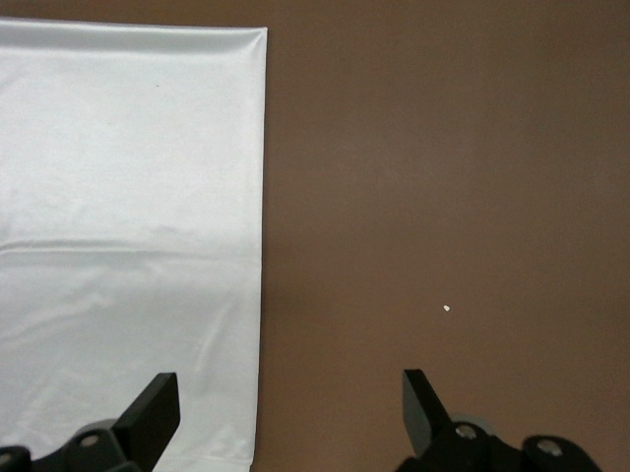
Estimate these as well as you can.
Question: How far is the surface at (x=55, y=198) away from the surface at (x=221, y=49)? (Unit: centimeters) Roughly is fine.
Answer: about 33 centimetres

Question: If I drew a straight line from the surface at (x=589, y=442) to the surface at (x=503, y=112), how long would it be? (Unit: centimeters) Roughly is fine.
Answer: about 56 centimetres

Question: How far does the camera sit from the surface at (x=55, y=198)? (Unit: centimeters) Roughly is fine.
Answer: about 57 centimetres

